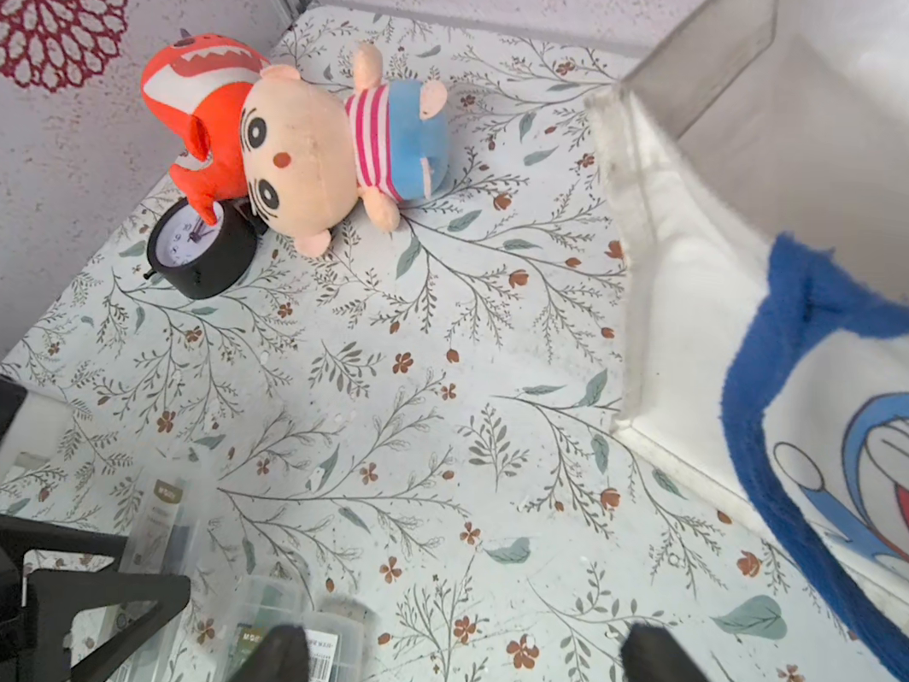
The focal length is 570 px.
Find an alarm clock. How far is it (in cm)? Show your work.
Pixel: (197, 255)
Edges: (146, 246), (254, 251)
Span in pixels = √((254 − 146)² + (251 − 246)²) = 108 px
Real span ≈ 9.9 cm
Distance from the camera = focal length × real span ÷ span in pixels = 570 × 9.9 ÷ 108 = 52.2 cm
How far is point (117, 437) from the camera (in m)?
0.48
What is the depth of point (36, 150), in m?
0.60
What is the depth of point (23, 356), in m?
0.57
